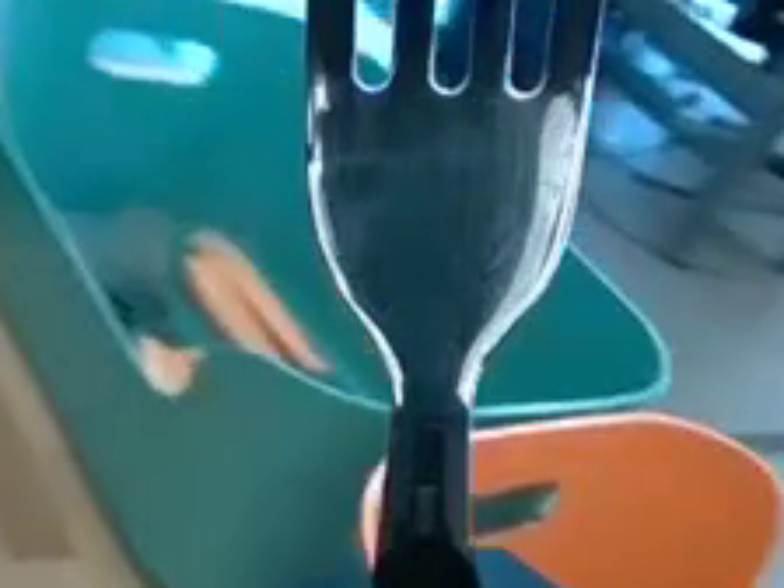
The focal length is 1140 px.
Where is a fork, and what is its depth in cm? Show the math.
Pixel: (442, 162)
Endpoints: (314, 216), (569, 224)
Apparent size = √((569 − 314)² + (224 − 216)²) = 255 px
Real size ≈ 2.3 cm
Distance = focal length × real size ÷ apparent size = 1140 × 2.3 ÷ 255 = 10.3 cm
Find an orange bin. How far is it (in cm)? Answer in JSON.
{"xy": [628, 498], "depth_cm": 37.4}
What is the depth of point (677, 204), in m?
3.553
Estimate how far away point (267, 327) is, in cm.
51.4
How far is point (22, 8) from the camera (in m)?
0.449
